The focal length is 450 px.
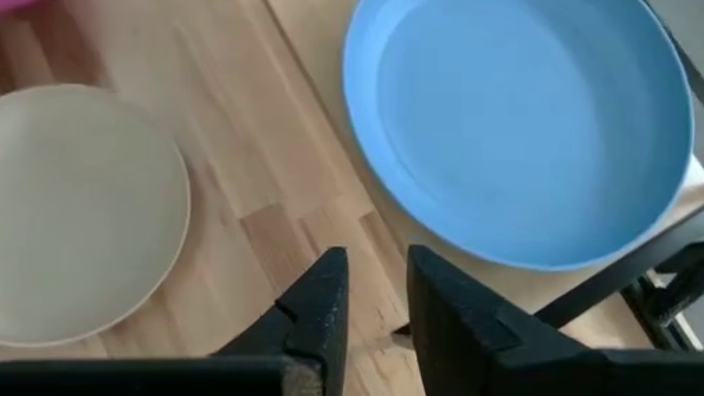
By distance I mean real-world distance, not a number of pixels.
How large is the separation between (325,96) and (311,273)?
0.182 m

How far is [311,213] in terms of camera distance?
0.390m

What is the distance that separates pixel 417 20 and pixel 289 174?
7.37 inches

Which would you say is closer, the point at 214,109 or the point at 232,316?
the point at 232,316

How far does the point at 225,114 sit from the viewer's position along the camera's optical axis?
397mm

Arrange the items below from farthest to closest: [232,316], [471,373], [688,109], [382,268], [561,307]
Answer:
[382,268] → [232,316] → [688,109] → [561,307] → [471,373]

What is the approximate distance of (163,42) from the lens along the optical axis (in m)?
0.402

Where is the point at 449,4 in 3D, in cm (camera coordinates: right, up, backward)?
(5.6, 11.1, -25.9)

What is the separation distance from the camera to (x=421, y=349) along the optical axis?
3.63 inches

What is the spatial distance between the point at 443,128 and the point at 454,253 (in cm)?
6.7

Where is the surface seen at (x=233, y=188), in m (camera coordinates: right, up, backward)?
(-0.101, 0.009, -0.383)

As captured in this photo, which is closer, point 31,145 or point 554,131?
point 554,131

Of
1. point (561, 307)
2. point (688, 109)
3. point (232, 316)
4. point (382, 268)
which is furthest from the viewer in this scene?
point (382, 268)

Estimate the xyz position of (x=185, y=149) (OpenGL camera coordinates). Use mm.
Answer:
(-144, 42, -384)

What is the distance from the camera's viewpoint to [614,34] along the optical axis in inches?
10.41

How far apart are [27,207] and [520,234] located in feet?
1.202

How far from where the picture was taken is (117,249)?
0.356 meters

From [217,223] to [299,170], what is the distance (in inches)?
3.29

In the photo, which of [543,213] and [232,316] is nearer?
[543,213]

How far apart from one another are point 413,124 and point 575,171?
0.306 feet

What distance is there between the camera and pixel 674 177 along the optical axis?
0.772 ft

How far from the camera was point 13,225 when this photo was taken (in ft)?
1.134

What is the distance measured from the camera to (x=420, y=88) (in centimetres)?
24.4
